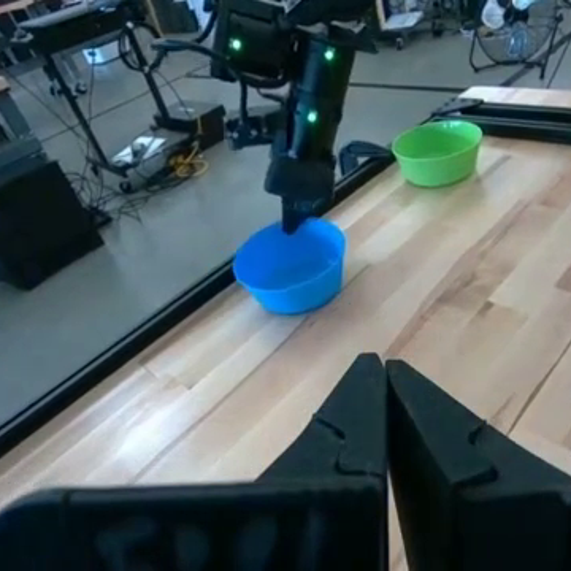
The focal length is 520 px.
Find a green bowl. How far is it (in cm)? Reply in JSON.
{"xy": [430, 145], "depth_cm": 71.5}
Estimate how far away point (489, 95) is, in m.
0.837
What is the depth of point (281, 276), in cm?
56.3
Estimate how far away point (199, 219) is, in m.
2.670
